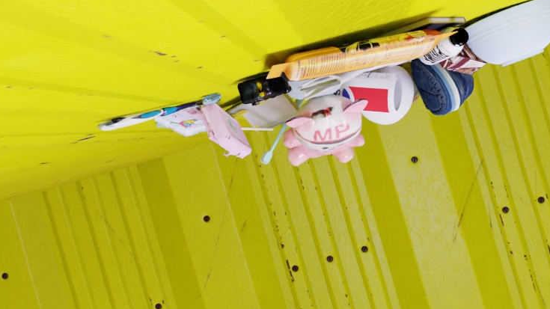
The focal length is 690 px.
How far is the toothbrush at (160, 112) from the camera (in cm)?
100.5
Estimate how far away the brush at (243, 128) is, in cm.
128.4
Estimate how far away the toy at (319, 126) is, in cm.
118.6
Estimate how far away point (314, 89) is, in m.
1.069
